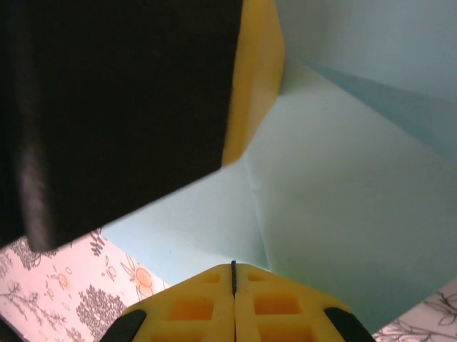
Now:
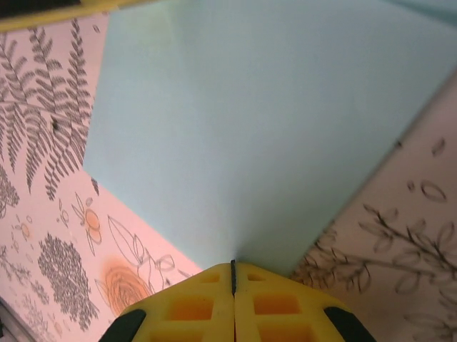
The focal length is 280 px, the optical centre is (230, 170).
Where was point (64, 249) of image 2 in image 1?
[109, 301]
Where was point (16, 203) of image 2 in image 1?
[53, 254]
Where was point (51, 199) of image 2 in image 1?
[97, 255]
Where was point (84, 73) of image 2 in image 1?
hidden
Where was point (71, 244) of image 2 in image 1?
[117, 297]
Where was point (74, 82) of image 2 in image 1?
hidden
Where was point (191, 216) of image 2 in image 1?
hidden
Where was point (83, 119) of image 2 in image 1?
hidden
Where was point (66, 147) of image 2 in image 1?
hidden
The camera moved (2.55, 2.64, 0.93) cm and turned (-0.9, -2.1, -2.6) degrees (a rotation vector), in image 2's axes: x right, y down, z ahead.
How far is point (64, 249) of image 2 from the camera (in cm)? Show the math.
Match in image 1: (109, 301)
Lens distortion: small
With the camera's turn undone = (109, 301) rotated by (0.9, 2.1, 2.6) degrees = (116, 288)
Disparity in x = 116 − 64 = 52 px
Pixels from centre = 116 − 230 = -114 px
Depth = (focal length × move right − pixels from centre × move ahead) ÷ disparity = (280 × 2.55 − (-114) × 0.93) ÷ 52 = (714 − (-106.02)) ÷ 52 = 820.02 ÷ 52 = 15.8 cm
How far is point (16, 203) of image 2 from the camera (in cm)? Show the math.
Match in image 1: (53, 254)
Lens distortion: small
With the camera's turn undone = (53, 254) rotated by (0.9, 2.1, 2.6) degrees = (64, 240)
Disparity in x = 64 − 16 = 48 px
Pixels from centre = 64 − 230 = -166 px
Depth = (focal length × move right − pixels from centre × move ahead) ÷ disparity = (280 × 2.55 − (-166) × 0.93) ÷ 48 = (714 − (-154.38)) ÷ 48 = 868.38 ÷ 48 = 18.1 cm
